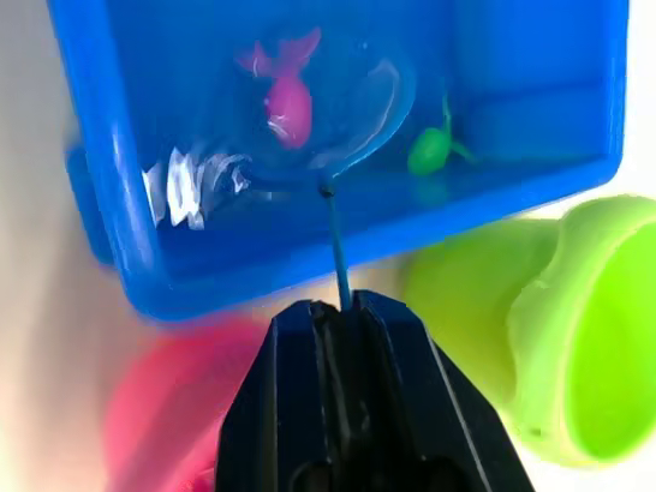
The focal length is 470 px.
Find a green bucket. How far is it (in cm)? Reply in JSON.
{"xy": [553, 311], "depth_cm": 15.3}
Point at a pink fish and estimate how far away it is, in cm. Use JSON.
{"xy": [288, 99], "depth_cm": 16.9}
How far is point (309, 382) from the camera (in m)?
0.06
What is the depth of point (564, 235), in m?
0.16
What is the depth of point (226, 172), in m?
0.16
